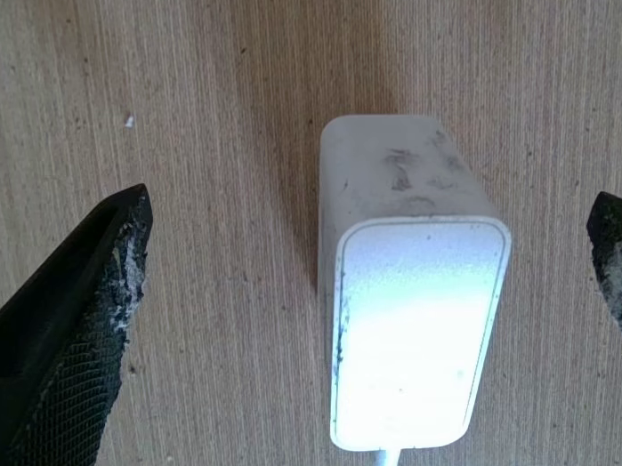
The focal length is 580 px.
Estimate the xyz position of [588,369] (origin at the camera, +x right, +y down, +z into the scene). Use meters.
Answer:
(0.087, 0.043, 0.179)

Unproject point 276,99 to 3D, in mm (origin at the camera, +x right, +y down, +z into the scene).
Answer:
(-9, -35, 154)

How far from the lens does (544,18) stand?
150 mm

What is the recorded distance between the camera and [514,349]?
0.574 ft

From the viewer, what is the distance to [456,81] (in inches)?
6.00

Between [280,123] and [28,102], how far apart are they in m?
0.066

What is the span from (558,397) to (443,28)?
0.386 ft

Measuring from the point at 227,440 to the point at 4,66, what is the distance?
0.123m

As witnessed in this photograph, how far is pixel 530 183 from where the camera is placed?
161 mm

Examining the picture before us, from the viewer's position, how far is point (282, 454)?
0.182m

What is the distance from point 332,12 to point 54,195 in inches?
3.49

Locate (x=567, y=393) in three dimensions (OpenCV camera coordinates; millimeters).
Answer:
(81, 51, 181)

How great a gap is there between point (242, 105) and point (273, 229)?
0.035 meters

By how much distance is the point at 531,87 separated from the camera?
0.154m

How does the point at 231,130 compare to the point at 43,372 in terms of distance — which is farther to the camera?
the point at 231,130

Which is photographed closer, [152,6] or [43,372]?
[43,372]

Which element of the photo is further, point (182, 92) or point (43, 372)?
point (182, 92)

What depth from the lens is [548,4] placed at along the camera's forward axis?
14.9cm

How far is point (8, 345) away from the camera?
80 millimetres

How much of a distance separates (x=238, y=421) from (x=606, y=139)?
13.5 cm

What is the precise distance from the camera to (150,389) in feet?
0.572
